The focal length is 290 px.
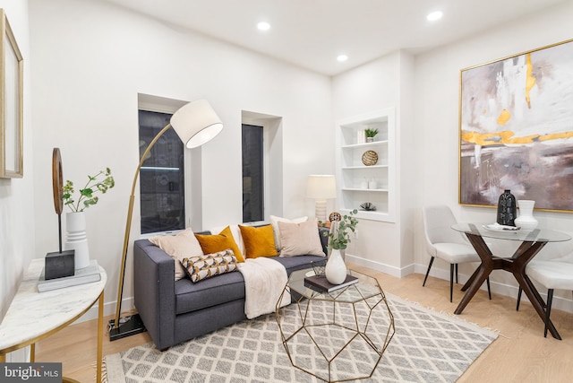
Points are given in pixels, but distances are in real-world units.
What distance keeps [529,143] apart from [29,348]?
440 cm

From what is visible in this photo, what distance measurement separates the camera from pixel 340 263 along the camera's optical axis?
82.0 inches

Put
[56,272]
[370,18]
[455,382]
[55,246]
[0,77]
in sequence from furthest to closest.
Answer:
[370,18], [55,246], [455,382], [56,272], [0,77]

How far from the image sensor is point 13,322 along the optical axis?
1073 mm

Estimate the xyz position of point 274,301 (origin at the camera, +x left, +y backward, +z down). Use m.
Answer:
(0.11, -2.54, 0.96)

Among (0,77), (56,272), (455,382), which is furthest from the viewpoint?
(455,382)

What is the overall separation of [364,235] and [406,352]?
6.89ft

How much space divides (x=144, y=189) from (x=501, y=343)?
3461mm

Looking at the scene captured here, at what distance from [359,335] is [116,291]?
7.31ft

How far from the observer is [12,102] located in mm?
1471

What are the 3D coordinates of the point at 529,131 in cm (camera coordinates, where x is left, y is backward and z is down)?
(-241, -288, -59)

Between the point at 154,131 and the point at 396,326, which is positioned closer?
the point at 396,326

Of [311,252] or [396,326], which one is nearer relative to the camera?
[396,326]

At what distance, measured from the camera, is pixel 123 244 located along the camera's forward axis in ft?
9.03

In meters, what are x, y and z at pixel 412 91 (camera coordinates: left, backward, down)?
(-1.65, -3.81, -1.31)

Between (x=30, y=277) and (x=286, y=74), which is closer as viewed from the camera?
(x=30, y=277)

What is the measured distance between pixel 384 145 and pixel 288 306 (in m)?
2.52

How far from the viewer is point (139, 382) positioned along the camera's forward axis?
70.4 inches

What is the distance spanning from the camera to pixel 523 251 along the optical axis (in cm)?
248

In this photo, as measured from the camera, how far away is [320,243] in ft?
10.6

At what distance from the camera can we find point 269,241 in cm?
315

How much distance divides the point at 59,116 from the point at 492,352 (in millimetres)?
3839

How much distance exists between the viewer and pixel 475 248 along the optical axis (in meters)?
2.71
